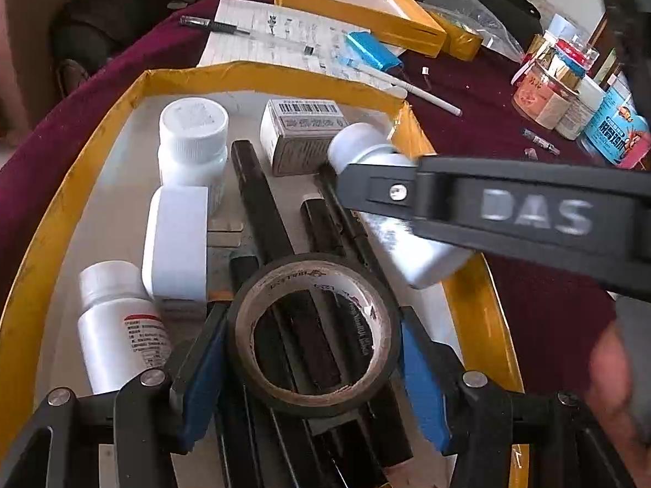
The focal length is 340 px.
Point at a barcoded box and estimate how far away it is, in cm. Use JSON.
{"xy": [304, 125], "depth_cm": 18.2}
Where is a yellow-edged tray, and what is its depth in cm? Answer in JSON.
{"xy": [469, 296], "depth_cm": 14.2}
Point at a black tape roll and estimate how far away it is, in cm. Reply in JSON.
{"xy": [313, 334], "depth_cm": 13.2}
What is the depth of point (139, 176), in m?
0.168
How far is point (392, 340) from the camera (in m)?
0.108
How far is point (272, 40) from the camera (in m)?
0.302
